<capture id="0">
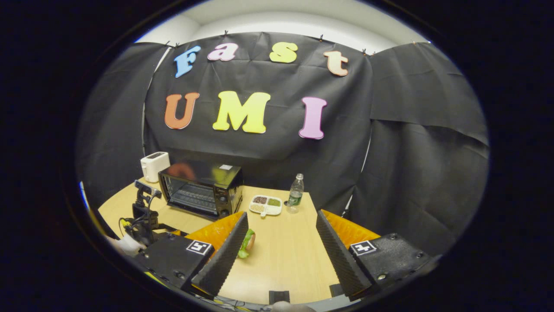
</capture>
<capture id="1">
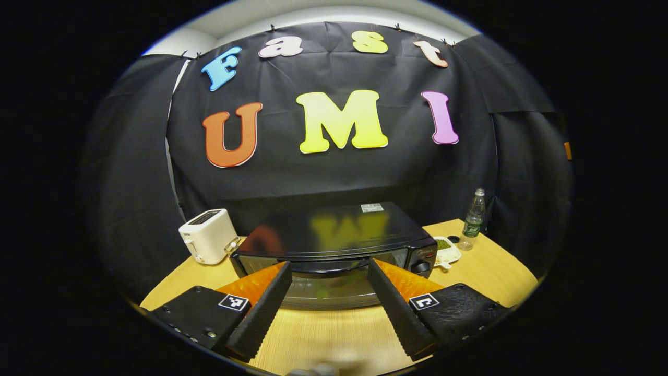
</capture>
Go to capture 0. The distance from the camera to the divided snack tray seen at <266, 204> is 66.4 centimetres.
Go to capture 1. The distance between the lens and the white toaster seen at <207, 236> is 37.6 centimetres.
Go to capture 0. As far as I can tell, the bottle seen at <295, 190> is 62.8 centimetres from the camera.
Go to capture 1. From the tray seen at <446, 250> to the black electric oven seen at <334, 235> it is 34.7 centimetres.
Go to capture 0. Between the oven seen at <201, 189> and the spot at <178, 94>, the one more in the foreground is the oven seen at <201, 189>.
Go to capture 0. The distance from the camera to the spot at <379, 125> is 73.3 centimetres.
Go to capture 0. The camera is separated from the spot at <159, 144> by 83.3 centimetres.
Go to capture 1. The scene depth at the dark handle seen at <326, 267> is 17.8 centimetres.
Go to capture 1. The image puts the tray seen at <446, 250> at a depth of 35.6 centimetres.
